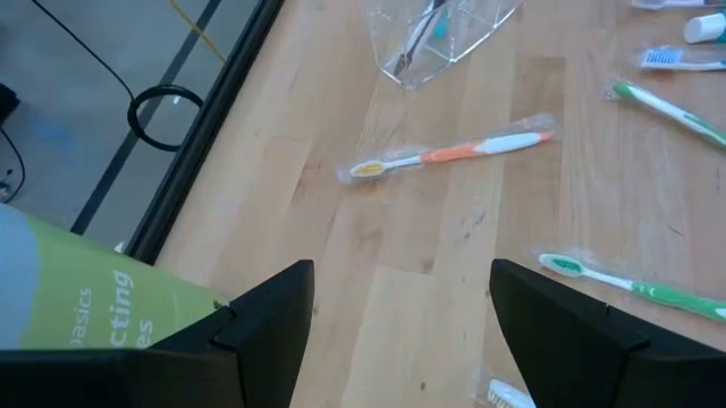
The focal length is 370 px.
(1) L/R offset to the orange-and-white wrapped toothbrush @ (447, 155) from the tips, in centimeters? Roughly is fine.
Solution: right by 6
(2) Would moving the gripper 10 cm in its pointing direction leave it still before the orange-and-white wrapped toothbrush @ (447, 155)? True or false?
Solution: True
